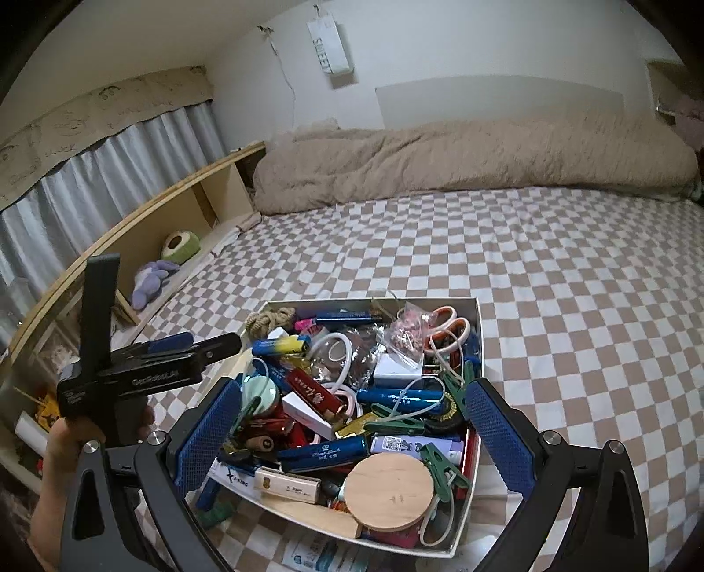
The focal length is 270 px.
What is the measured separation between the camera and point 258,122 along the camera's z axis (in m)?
1.108

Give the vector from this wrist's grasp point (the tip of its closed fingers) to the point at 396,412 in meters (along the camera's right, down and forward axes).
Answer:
(0.035, 0.058, 0.090)

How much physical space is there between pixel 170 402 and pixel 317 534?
0.377 m

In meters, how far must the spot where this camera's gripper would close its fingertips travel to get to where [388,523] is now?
0.117

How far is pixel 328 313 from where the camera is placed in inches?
13.32

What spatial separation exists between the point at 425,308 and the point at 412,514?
22.4cm

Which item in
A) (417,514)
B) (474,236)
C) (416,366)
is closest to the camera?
(417,514)

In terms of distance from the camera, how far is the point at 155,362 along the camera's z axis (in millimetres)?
137

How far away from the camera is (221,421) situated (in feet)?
0.292

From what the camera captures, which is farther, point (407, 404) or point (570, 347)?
point (570, 347)

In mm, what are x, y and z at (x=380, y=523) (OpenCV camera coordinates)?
(18, 151, 140)

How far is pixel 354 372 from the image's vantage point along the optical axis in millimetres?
254

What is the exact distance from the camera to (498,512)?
18.5 centimetres

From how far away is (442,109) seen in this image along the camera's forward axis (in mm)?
863

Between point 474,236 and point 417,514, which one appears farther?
point 474,236

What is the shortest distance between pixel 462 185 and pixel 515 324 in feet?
1.920

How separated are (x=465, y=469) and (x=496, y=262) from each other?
1.373ft

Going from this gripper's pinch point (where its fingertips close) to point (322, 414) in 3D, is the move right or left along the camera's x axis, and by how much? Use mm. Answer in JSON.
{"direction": "left", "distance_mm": 30}

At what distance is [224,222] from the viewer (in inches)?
44.53

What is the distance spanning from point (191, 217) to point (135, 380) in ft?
3.873

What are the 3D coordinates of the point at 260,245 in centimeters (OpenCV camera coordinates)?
(-31.2, -18.8, 84.8)

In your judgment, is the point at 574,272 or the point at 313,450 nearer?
the point at 313,450

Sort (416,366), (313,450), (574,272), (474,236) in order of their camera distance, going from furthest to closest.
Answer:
(474,236) > (574,272) > (416,366) > (313,450)

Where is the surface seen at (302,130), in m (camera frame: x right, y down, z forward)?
(-0.222, -0.735, 0.982)

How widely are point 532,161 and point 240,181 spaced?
109.8 centimetres

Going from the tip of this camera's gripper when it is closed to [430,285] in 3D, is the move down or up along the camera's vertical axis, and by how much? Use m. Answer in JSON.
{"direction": "up", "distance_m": 0.068}

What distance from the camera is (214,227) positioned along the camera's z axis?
45.39 inches
